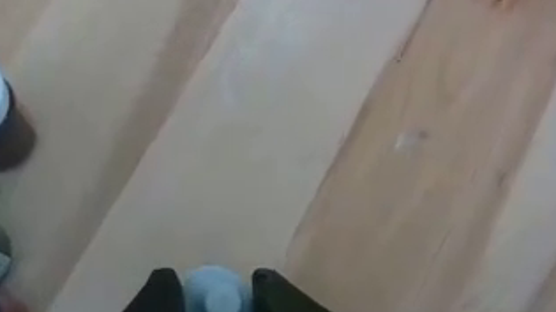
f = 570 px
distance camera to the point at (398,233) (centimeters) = 15.2
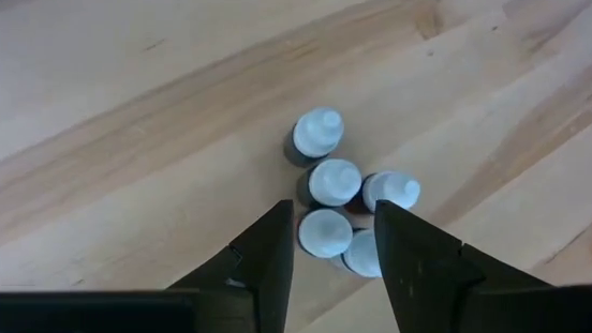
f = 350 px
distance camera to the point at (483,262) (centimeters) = 6.6
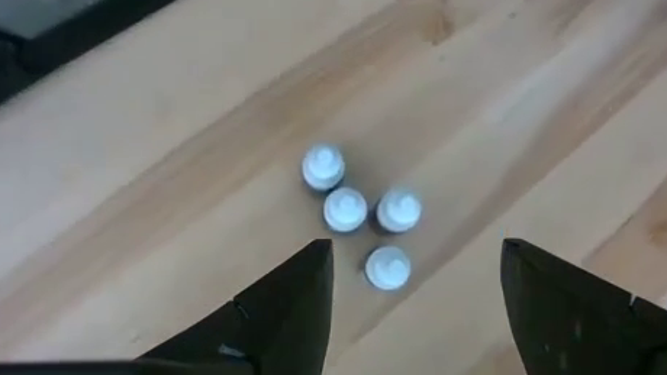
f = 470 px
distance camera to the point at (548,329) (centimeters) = 8.0
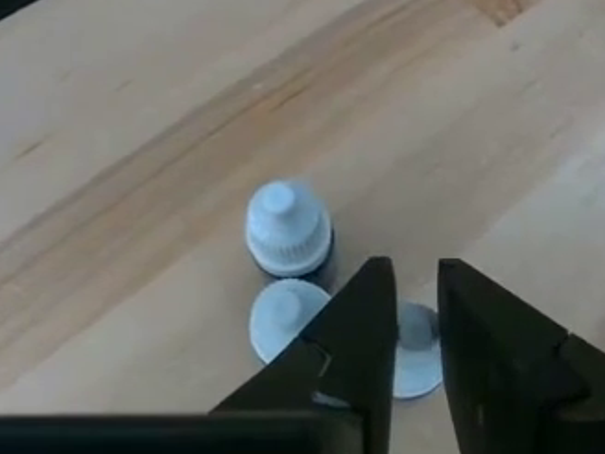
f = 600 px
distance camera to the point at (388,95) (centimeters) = 17.0
